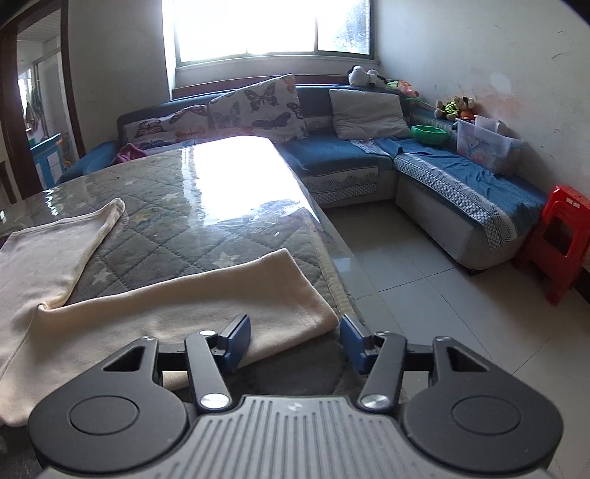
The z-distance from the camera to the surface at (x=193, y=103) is 61.0 inches.
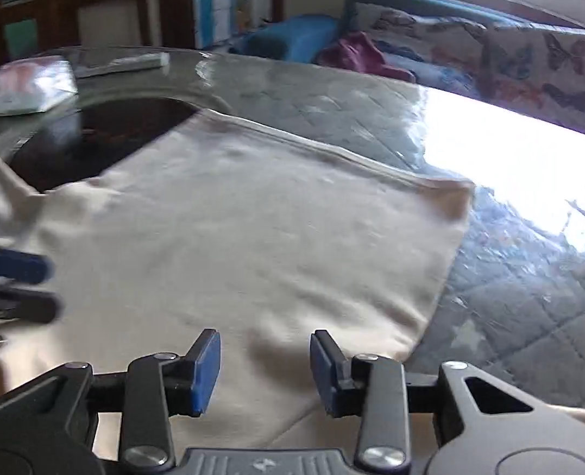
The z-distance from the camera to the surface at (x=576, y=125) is 53.3 inches.
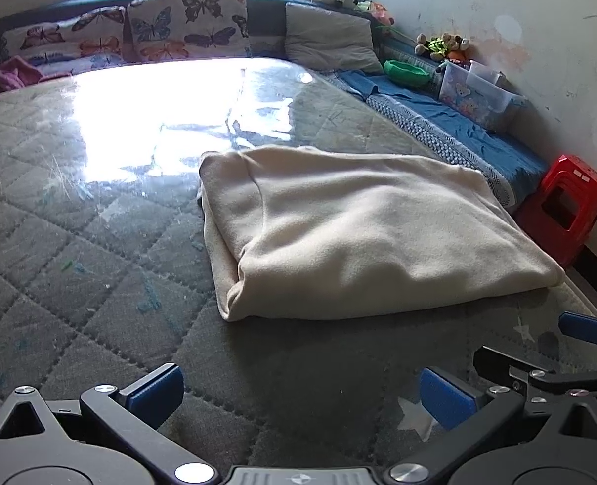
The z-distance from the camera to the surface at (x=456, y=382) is 4.3 inches.
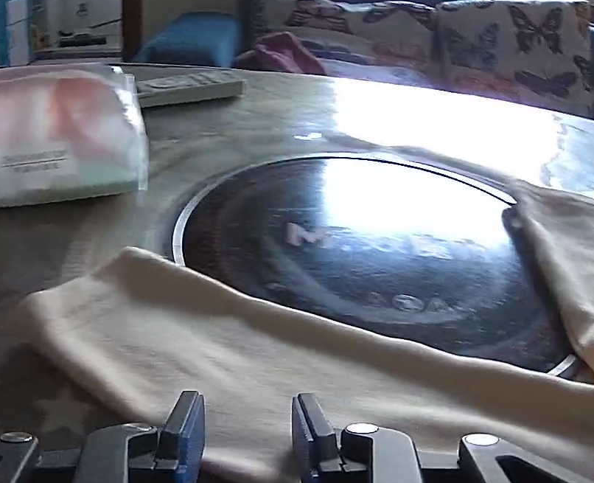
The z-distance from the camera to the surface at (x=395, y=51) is 66.7 inches.
